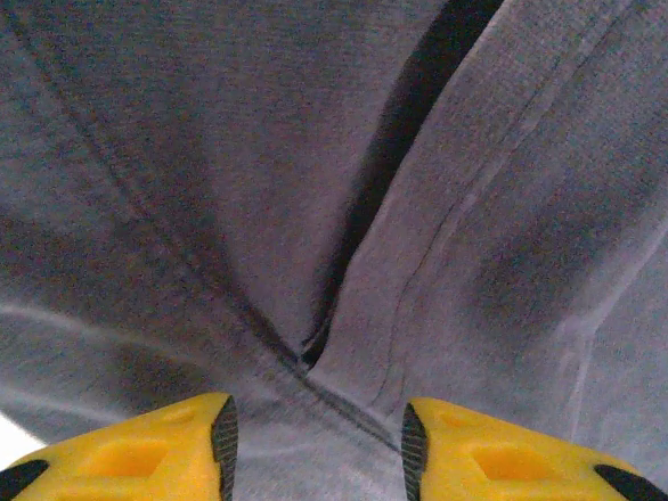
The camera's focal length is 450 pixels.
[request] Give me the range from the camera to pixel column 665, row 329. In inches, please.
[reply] 6.2in
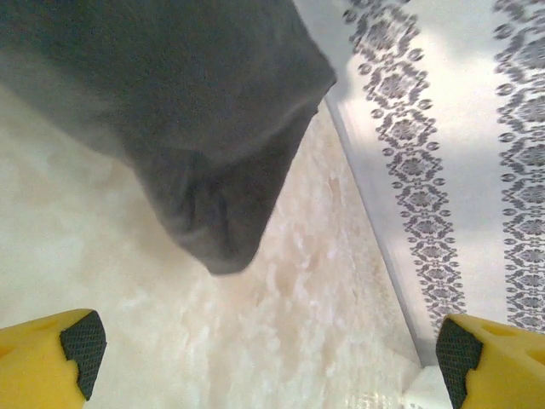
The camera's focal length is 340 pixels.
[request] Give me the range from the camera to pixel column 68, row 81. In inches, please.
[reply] 5.1in
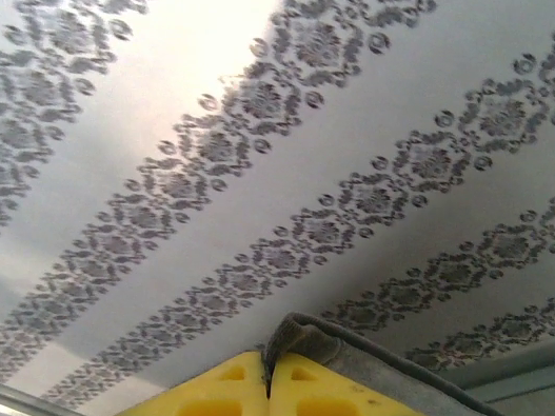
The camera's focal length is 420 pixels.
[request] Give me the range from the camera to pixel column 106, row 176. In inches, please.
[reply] 14.8in
